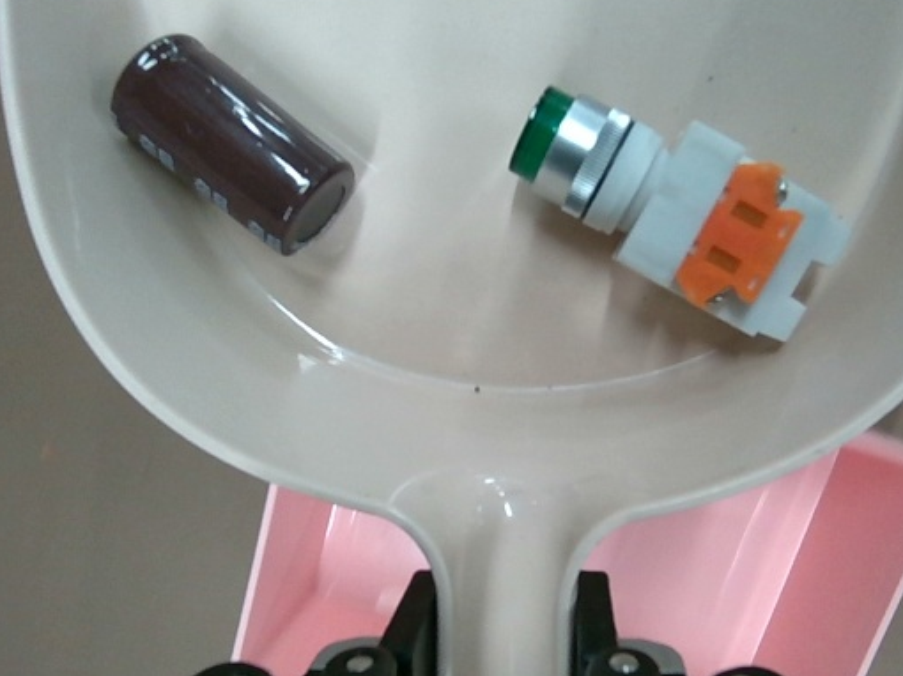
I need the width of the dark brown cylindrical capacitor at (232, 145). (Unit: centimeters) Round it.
Something like 3 centimeters.

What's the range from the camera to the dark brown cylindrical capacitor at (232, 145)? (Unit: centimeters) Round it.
Estimated at 16 centimeters.

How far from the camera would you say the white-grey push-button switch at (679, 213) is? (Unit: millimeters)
The white-grey push-button switch at (679, 213) sits about 171 millimeters away.

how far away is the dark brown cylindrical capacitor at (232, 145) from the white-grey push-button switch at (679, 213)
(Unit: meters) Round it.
I'd say 0.11 meters.

